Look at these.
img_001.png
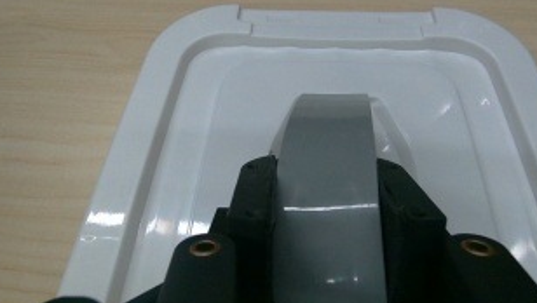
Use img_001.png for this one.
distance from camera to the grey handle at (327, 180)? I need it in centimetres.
8.8 cm.

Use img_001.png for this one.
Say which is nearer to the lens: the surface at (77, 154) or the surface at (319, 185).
The surface at (319, 185).

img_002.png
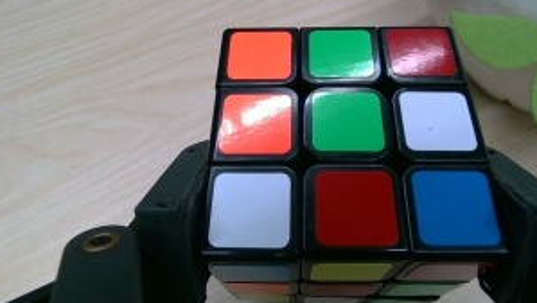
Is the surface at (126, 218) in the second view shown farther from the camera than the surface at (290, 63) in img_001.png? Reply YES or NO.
NO.

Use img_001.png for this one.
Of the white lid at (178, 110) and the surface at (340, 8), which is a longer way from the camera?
The surface at (340, 8).

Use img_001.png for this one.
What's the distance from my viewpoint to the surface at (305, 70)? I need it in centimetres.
18.0 cm.

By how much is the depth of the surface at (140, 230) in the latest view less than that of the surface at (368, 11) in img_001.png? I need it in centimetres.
13.2 cm.

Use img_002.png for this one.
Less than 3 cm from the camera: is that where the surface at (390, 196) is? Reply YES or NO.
NO.

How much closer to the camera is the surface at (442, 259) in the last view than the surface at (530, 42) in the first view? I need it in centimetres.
11.3 cm.

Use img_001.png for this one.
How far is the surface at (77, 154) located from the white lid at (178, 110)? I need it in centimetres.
5.3 cm.

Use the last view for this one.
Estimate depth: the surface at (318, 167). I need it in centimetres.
7.2 cm.

